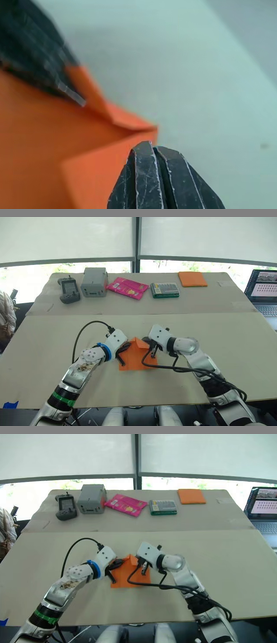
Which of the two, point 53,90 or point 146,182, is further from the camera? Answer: In this photo, of point 53,90 and point 146,182, the more distant one is point 53,90.
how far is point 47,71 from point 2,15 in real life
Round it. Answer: Taking depth into account, point 2,15 and point 47,71 are 1in apart.
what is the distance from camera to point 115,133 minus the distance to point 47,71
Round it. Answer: Behind point 47,71, at a greater camera distance, sits point 115,133, by 1in.
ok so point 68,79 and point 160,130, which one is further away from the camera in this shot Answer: From the camera's viewpoint, the farther of point 68,79 and point 160,130 is point 160,130.
